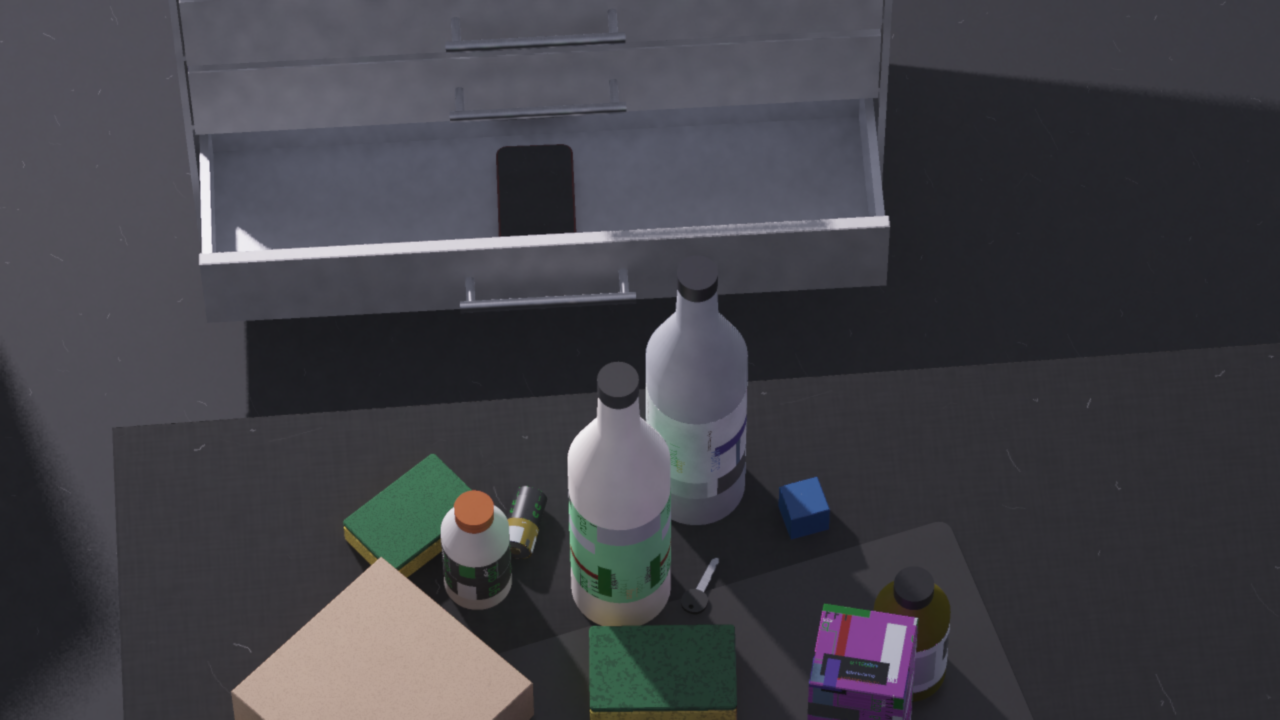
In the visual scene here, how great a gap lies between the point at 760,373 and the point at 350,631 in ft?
3.748

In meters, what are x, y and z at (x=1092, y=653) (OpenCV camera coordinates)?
(0.344, 0.223, 4.371)

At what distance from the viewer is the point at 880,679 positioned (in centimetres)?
413.4

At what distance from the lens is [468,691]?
429.7cm

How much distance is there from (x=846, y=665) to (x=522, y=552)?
1.197ft

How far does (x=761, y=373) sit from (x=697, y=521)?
983 millimetres

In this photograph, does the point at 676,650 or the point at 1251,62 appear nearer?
the point at 676,650

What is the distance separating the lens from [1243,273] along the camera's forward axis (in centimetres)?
545.7

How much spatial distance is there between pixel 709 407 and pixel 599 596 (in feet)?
0.578

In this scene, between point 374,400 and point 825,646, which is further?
point 374,400

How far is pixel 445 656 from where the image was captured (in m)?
4.313

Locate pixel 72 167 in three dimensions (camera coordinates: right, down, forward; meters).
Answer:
(-0.545, -0.185, 5.527)

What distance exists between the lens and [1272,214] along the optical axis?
5.492 metres

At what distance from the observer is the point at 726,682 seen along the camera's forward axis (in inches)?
169.97

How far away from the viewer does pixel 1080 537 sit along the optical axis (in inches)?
174.19

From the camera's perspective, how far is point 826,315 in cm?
543.5

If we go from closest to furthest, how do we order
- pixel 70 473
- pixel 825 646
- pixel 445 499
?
pixel 825 646
pixel 445 499
pixel 70 473
